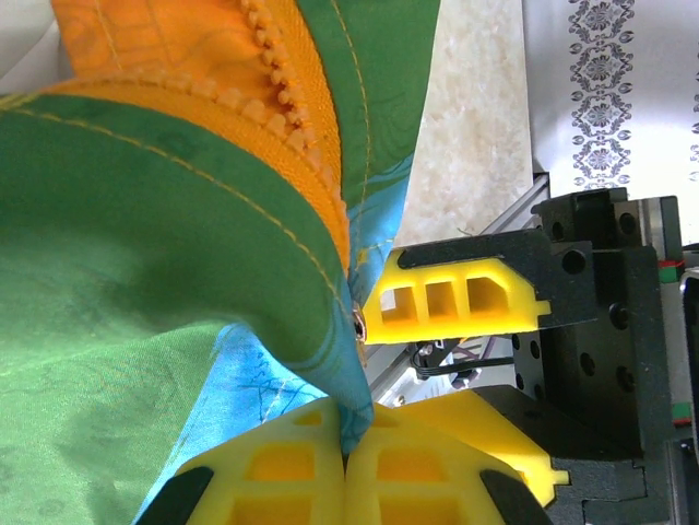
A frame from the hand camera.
quick q: the point at x=582, y=362 under 7 cm from the cam?
1) No 2) Yes
1) No
What's the z-distance of the point at x=612, y=268 from the camera?
1) 11 cm 2) 8 cm 3) 16 cm
1) 11 cm
In this image, which is closer: the point at x=279, y=442 or the point at x=469, y=155?
1) the point at x=279, y=442 2) the point at x=469, y=155
1) the point at x=279, y=442
